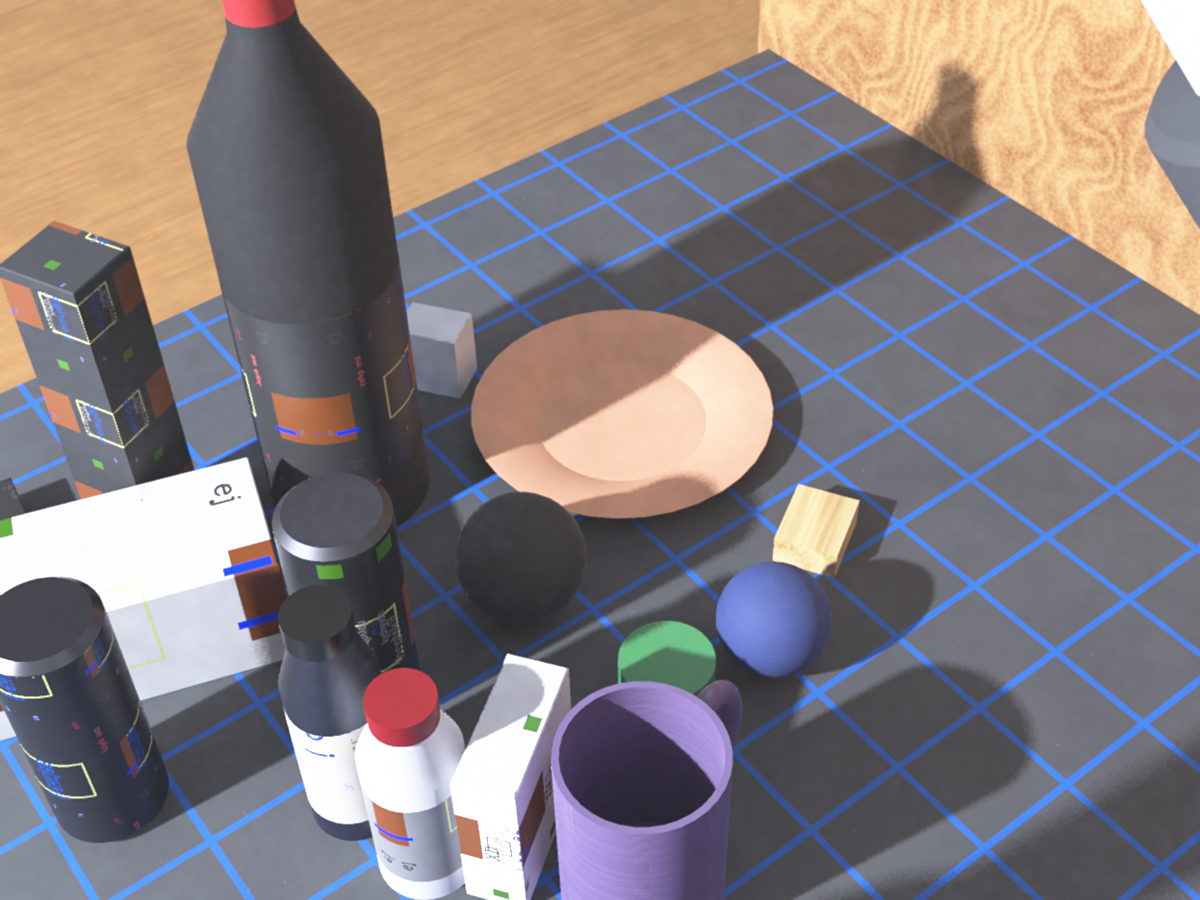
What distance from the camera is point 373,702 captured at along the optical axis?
644mm

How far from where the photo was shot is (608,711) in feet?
2.196

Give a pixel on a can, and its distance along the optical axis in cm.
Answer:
(78, 710), 66.7 cm

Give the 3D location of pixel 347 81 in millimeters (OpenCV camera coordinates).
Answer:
(-113, -166, 720)

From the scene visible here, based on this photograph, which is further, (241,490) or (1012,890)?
(241,490)

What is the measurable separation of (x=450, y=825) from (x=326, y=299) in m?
0.248

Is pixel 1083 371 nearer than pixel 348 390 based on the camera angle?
No

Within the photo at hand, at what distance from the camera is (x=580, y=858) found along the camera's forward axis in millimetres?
645

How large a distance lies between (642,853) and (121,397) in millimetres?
339

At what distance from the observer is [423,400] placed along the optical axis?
3.094 feet

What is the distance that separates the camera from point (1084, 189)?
39.89 inches

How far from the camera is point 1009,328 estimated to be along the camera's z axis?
977 mm

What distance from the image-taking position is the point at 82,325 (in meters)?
0.727

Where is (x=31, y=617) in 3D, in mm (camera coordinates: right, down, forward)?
(-234, 69, 660)

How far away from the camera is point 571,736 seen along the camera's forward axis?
0.658 meters

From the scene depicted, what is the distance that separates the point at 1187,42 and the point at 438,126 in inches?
81.44

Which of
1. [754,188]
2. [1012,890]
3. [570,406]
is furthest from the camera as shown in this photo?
[754,188]

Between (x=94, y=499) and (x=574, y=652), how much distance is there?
0.251 meters
